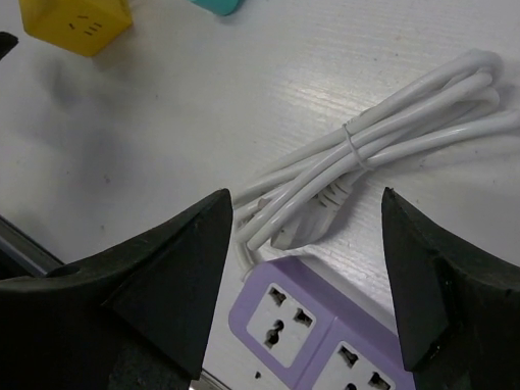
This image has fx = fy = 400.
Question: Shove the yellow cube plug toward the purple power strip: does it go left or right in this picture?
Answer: Right.

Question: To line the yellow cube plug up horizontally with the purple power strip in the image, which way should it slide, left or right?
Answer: Right.

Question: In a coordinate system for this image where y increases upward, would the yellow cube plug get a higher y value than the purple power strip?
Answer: Yes.

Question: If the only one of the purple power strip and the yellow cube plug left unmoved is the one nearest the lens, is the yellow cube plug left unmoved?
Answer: No.

